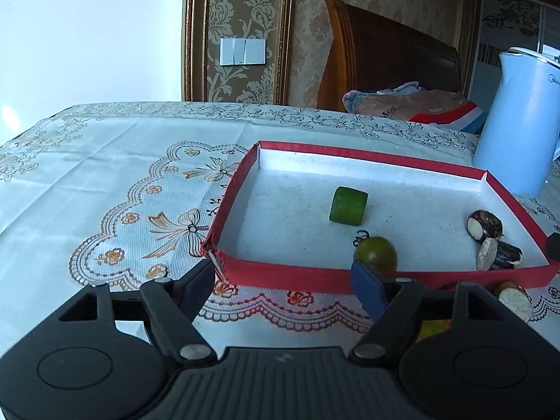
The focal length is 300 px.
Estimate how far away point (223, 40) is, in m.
0.84
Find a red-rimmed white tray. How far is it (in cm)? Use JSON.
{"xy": [378, 158], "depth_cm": 34.7}
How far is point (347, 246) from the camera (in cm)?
25.0
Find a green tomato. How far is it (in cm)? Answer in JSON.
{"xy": [376, 253], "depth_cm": 19.6}
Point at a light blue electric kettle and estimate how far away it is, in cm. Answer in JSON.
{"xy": [526, 128], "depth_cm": 34.1}
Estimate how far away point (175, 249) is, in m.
0.23
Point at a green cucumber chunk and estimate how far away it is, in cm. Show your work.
Position in the image: (348, 206)
Opposite edges: (344, 224), (352, 188)
Span in pixels = sqrt((352 - 344)**2 + (224 - 188)**2) = 37 px
Physical span ~ 3.3 cm
Distance = focal length * physical span / span in pixels = 300 * 3.3 / 37 = 26.8 cm
